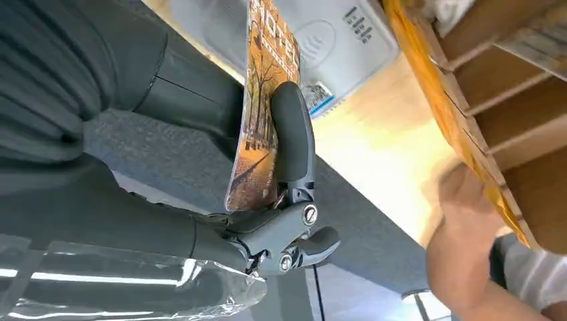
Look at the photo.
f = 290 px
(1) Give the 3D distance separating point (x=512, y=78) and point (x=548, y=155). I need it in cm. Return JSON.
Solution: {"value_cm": 10}
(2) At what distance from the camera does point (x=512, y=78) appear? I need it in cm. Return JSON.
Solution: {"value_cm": 13}
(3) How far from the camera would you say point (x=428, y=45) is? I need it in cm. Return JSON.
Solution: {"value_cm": 13}
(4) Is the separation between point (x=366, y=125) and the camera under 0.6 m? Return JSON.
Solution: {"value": true}
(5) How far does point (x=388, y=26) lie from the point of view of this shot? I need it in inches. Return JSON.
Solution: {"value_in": 7}
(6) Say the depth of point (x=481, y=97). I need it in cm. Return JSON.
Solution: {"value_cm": 14}
